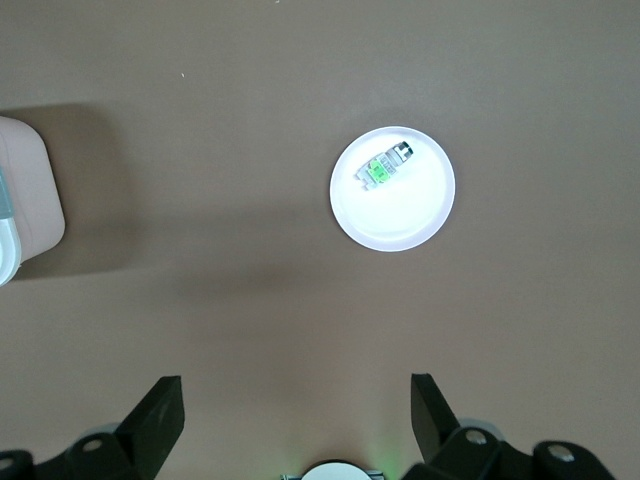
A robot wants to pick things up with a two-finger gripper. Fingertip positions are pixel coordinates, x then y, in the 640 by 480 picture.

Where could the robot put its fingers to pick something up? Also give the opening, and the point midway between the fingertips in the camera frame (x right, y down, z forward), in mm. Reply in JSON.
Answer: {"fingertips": [[352, 163], [400, 174]], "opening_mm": 73, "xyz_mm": [81, -107, 572]}

